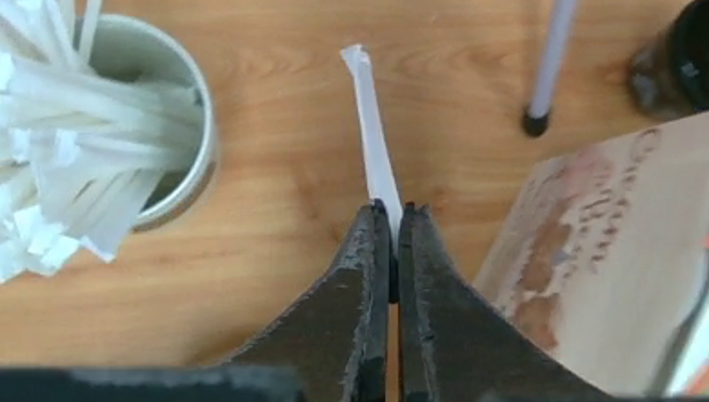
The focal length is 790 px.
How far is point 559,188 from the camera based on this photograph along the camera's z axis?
48.7 cm

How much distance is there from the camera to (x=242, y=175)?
0.545m

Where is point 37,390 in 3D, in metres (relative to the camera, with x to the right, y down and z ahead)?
(-0.014, 0.008, 0.036)

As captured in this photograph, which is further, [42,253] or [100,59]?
[100,59]

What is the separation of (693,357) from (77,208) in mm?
254

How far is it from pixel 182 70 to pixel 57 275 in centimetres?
19.7

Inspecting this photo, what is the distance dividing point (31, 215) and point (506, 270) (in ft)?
0.943

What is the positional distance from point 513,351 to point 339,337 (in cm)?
1.9

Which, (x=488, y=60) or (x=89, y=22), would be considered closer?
(x=89, y=22)

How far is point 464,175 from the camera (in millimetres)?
566

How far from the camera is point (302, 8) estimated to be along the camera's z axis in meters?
0.557

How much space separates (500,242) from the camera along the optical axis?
0.540 metres

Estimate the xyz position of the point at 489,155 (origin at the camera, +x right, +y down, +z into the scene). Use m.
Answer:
(0.099, -0.034, 0.570)

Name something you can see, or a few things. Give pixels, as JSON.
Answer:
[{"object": "held straw", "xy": [369, 137]}]

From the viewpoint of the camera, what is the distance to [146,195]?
0.395 metres

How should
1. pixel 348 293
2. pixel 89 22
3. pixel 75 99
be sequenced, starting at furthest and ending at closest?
1. pixel 89 22
2. pixel 75 99
3. pixel 348 293

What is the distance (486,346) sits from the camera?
0.275 ft

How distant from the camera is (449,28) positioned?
0.571 meters
